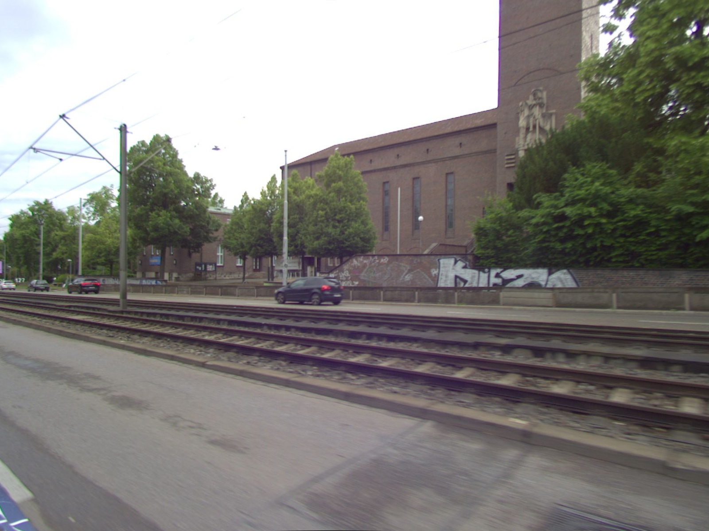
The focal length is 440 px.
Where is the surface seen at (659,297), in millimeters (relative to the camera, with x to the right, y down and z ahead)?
(10704, 1099, 16104)

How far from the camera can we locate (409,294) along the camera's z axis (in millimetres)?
22503

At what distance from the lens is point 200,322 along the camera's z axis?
13480 mm

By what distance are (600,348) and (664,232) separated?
12.6m

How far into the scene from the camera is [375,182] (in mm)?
58086

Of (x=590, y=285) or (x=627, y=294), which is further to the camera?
(x=590, y=285)

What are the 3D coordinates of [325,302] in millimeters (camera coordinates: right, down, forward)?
(-1427, 1754, 21561)

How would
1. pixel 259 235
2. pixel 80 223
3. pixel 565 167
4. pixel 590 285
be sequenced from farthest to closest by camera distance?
pixel 80 223 → pixel 259 235 → pixel 565 167 → pixel 590 285

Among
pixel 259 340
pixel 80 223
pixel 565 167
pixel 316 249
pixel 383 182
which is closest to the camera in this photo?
pixel 259 340

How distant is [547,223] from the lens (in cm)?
1967

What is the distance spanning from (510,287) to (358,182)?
69.1ft

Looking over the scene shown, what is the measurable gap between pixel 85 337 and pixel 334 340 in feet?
21.2

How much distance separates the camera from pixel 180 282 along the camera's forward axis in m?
51.3

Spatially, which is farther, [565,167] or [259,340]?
[565,167]

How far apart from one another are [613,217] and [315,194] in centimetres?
2801

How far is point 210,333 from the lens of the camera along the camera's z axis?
1117 cm

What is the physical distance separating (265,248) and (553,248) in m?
29.2

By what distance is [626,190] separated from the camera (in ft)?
61.0

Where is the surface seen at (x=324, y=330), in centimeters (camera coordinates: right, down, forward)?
(-75, 156, 1086)

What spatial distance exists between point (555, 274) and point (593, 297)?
2753mm

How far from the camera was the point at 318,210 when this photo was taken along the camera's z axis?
36.9 metres

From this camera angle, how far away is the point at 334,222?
37.1m

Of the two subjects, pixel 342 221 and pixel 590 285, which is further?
pixel 342 221
